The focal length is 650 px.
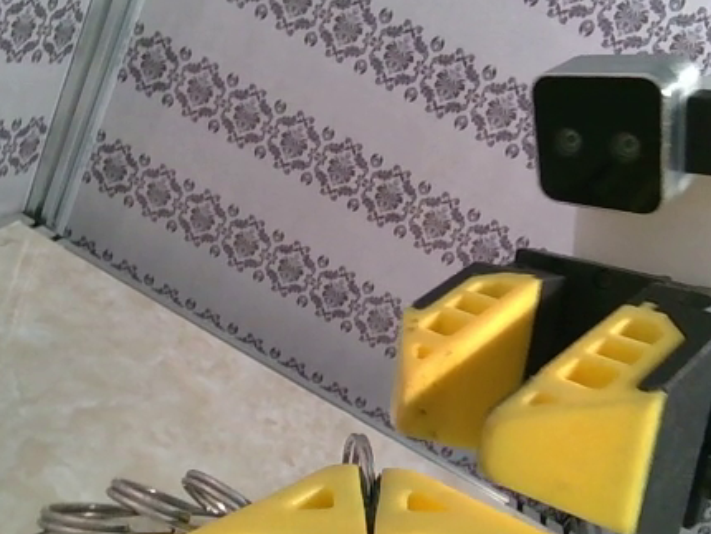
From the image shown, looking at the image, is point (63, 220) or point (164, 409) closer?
point (164, 409)

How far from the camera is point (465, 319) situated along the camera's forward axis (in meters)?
0.181

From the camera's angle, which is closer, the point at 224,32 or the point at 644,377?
the point at 644,377

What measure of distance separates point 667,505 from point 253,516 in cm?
12.0

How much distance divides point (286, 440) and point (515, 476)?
1.609 feet

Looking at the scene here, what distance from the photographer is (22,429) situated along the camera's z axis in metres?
0.480

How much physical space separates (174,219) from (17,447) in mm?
360

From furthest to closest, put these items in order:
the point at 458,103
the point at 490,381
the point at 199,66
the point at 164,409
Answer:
the point at 199,66
the point at 458,103
the point at 164,409
the point at 490,381

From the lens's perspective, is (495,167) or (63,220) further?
(63,220)

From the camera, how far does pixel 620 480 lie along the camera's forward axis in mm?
139

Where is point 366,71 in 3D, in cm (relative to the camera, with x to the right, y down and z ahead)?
(1.1, -20.2, 67.3)

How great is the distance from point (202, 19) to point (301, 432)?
44.3 centimetres

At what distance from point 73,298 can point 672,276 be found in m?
0.580

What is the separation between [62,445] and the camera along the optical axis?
0.484m

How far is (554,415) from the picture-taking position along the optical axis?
0.454ft

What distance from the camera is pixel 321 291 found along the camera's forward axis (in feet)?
2.484

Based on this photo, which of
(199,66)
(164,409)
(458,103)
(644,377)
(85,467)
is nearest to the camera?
(644,377)

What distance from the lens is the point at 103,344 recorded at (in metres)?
0.601

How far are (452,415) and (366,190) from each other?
55.0 cm

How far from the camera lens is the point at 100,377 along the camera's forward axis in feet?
1.848

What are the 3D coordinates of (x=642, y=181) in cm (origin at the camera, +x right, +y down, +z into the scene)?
(8.3, -2.5, 18.6)

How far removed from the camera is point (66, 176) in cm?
76.6

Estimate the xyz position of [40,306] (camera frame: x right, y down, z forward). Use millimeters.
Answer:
(-293, 37, 608)
